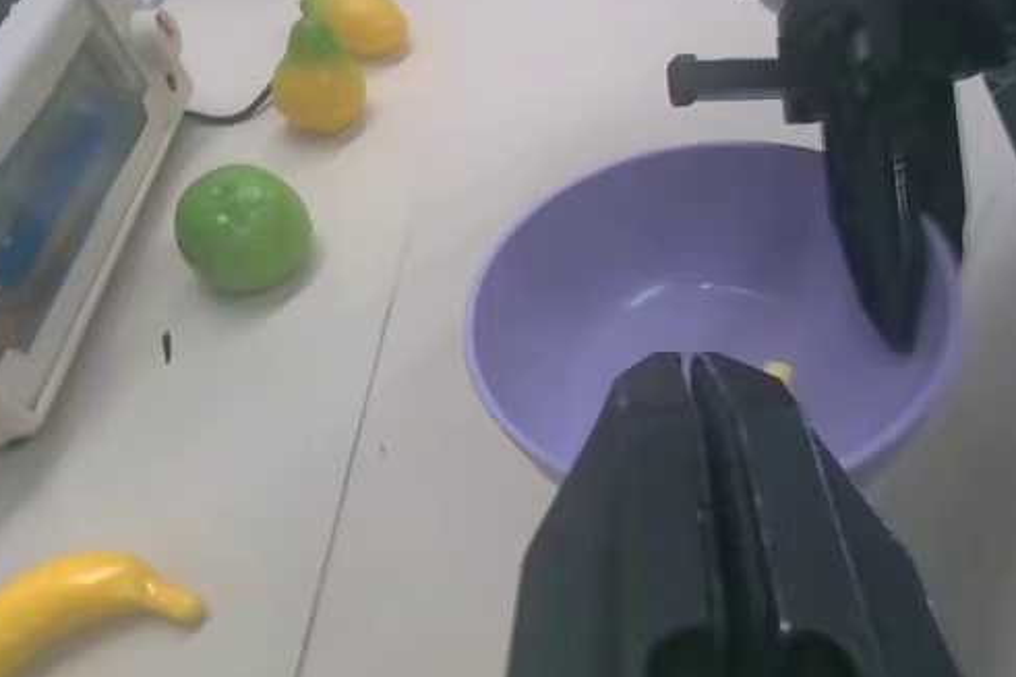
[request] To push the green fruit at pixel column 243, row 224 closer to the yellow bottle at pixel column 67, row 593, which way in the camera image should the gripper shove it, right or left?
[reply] left
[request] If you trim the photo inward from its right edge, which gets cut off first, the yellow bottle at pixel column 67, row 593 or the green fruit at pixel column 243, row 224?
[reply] the green fruit
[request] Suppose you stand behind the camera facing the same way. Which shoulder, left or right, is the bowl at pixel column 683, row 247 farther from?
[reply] left
